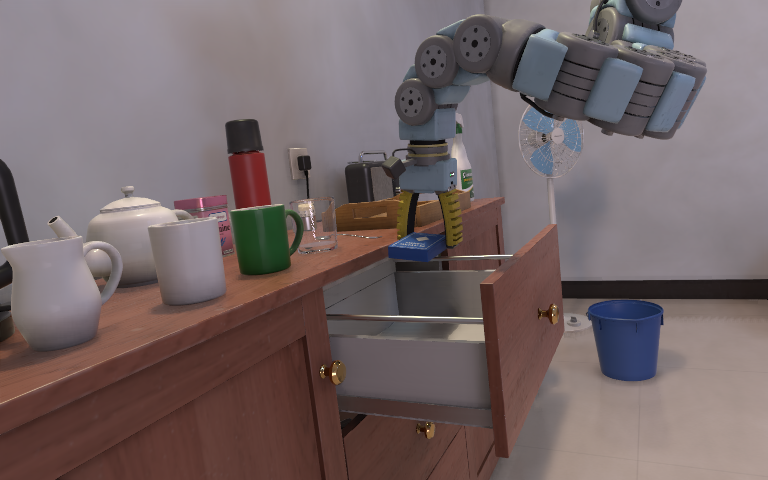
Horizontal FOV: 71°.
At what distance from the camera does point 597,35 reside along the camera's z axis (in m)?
0.851

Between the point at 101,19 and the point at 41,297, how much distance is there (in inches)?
27.04

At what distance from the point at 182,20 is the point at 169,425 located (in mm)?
911

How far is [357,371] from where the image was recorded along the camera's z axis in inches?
32.25

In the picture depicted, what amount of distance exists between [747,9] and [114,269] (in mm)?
3276

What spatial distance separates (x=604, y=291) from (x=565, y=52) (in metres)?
2.904

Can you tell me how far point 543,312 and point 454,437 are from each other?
484 millimetres

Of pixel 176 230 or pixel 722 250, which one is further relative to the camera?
pixel 722 250

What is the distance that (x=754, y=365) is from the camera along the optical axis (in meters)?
2.138

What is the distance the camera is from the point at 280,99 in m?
1.436

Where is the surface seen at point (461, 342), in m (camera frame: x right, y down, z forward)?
(0.105, 0.139, 0.737)

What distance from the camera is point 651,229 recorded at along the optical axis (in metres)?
3.117

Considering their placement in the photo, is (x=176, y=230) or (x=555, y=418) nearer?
(x=176, y=230)

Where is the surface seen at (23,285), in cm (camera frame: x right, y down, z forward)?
(-32.6, 4.1, 49.0)

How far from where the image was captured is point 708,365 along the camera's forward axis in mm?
2186

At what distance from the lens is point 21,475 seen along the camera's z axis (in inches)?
15.90

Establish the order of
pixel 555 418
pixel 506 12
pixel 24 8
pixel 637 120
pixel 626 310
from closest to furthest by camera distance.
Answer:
pixel 637 120 < pixel 24 8 < pixel 555 418 < pixel 626 310 < pixel 506 12

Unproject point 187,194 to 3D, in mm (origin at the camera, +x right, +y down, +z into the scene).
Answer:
(-411, -95, 1134)

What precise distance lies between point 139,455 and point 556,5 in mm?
3292

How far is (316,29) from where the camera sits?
1608 mm

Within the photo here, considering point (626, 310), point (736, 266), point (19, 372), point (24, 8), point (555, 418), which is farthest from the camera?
point (736, 266)

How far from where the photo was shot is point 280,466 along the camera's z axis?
688mm

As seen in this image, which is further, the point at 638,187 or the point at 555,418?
the point at 638,187
